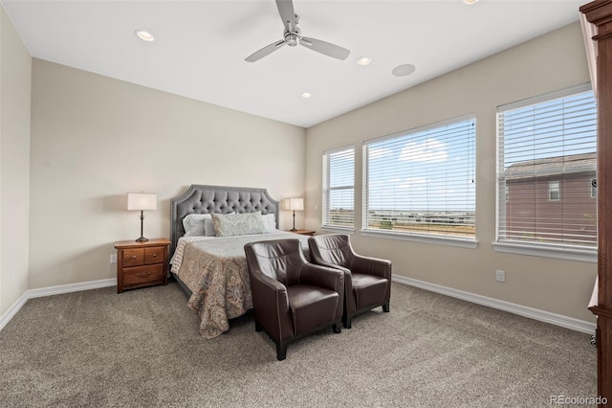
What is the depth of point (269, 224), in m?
4.75
